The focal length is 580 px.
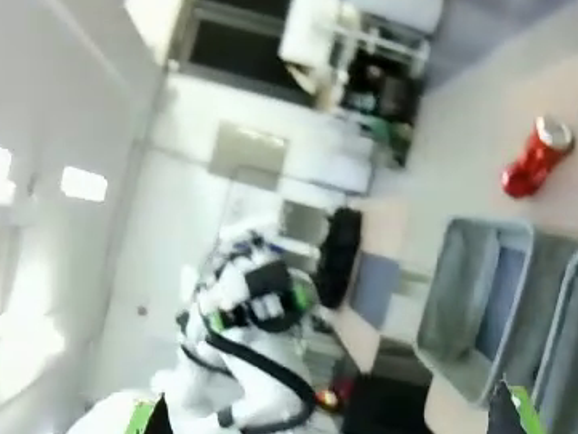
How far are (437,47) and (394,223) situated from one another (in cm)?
323.4

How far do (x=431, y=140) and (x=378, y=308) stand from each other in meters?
2.692

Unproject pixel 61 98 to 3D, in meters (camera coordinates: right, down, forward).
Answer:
(-1.490, -0.795, 3.644)

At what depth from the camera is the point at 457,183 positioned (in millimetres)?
3553

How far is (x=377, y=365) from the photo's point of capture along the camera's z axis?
6.180ft

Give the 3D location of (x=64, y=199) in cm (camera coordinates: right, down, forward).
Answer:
(-160.1, -14.0, 401.7)

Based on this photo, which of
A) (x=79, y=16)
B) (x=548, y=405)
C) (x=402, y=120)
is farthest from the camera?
(x=402, y=120)

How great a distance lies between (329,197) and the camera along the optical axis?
5.506m

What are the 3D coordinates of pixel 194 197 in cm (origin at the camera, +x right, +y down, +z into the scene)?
(-88.7, -18.5, 550.1)

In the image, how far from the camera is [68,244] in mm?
4216

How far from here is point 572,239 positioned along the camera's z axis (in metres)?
0.611

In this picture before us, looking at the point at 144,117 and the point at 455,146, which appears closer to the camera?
the point at 455,146

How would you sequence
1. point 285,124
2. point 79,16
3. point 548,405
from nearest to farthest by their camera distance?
point 548,405 < point 79,16 < point 285,124

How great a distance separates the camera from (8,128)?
3.060m

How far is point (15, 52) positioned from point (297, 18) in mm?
2617

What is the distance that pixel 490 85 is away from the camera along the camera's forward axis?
335.0 cm

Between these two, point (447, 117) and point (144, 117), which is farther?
point (144, 117)

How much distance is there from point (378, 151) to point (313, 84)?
0.893 m

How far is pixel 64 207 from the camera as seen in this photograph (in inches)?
158.85

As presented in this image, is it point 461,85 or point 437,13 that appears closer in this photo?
point 461,85

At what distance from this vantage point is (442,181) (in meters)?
3.821

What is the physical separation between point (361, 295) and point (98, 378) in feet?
13.515

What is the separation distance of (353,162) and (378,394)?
12.548ft
